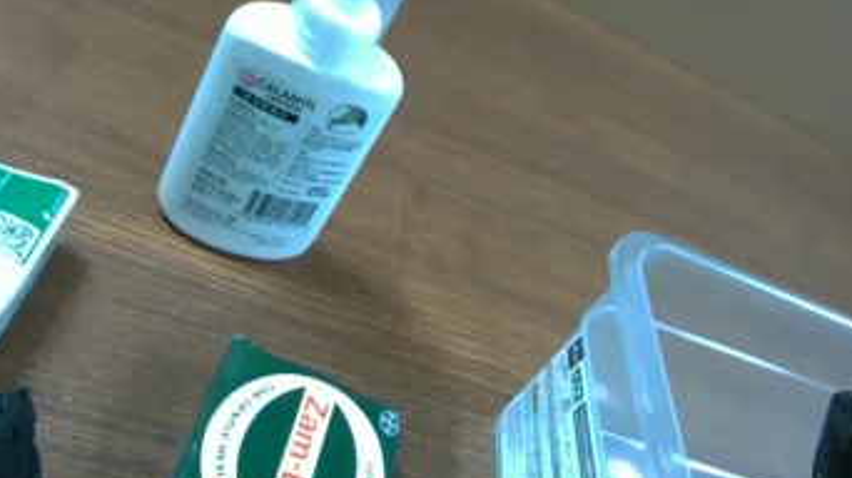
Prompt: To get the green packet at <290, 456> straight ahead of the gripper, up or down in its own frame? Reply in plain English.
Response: In the end effector's frame, pointing straight at the green packet at <290, 456> requires the gripper to move down.

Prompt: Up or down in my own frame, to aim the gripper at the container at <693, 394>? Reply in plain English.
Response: To aim directly at the container at <693, 394>, the end effector must shift, in its own frame, down.

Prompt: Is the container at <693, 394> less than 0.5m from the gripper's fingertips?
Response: yes

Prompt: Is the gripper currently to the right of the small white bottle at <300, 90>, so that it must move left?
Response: yes

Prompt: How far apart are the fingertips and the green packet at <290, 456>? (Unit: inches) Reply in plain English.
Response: The green packet at <290, 456> is located 6.1in from the end effector's fingertips.

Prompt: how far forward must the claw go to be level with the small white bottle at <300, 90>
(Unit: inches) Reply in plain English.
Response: The forward offset of the small white bottle at <300, 90> from the gripper's fingertips along the gripper's axis is 6.7in.

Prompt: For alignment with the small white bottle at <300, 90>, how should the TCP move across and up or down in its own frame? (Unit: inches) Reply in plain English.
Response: The sideways and vertical offset from the gripper's axis to the small white bottle at <300, 90> is 1.7in to the left and 1.0in down.

